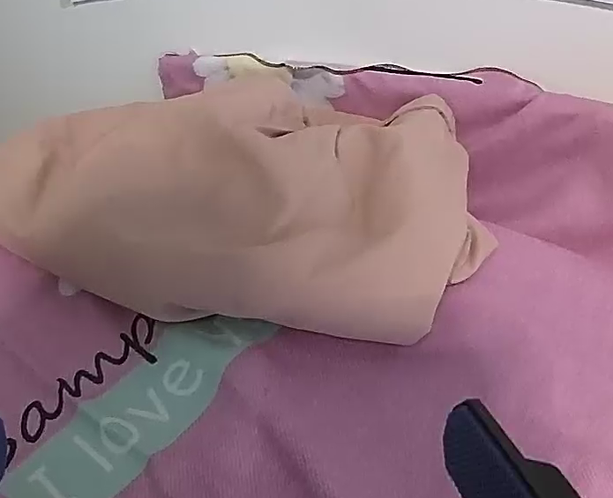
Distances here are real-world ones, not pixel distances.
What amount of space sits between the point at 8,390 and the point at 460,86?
1.144 feet

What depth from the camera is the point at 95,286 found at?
0.275 m

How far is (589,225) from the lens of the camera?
330 millimetres

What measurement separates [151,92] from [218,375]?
457 mm

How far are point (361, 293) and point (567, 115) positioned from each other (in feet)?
0.697

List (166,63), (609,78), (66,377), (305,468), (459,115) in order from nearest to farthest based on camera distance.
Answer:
(305,468) → (66,377) → (609,78) → (459,115) → (166,63)

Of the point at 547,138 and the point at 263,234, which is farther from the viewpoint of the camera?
the point at 547,138

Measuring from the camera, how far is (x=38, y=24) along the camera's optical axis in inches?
25.94

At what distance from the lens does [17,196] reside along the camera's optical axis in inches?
13.26

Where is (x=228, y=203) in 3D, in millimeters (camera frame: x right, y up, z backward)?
(-39, 23, -274)

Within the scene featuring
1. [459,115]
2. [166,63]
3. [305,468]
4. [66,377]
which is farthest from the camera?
[166,63]

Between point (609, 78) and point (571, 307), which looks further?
point (609, 78)

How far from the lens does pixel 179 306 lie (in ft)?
0.843

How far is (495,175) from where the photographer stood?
370mm

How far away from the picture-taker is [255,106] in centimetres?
35.1

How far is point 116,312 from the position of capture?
0.285 m

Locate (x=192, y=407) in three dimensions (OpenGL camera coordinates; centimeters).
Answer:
(-4.9, -7.0, -22.7)

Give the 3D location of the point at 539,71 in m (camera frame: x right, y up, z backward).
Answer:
(0.167, 0.122, -0.343)

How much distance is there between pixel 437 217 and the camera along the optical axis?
24.8 cm

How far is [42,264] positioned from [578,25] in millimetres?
379

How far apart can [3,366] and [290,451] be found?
6.48 inches

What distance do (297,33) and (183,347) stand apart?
307 mm

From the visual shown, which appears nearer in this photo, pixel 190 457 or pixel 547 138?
pixel 190 457
